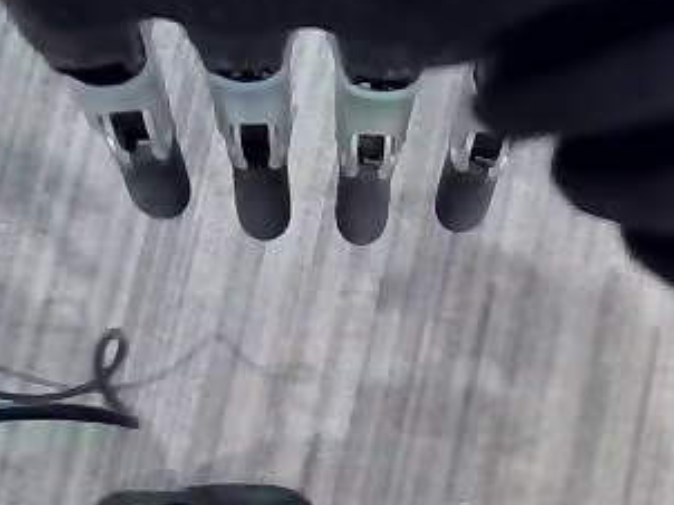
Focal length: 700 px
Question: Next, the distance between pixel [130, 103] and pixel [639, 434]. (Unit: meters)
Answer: 0.602 m or so.

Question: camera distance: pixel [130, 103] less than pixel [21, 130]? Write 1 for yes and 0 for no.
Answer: 1

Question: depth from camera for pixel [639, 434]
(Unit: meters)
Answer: Around 0.613 m.

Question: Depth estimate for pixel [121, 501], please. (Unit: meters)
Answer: I'd say 0.568 m.

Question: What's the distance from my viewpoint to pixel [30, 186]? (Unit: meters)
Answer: I'd say 0.608 m.

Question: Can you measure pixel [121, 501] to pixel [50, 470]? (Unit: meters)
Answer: It's about 0.064 m.

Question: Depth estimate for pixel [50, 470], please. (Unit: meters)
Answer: 0.569 m from the camera.

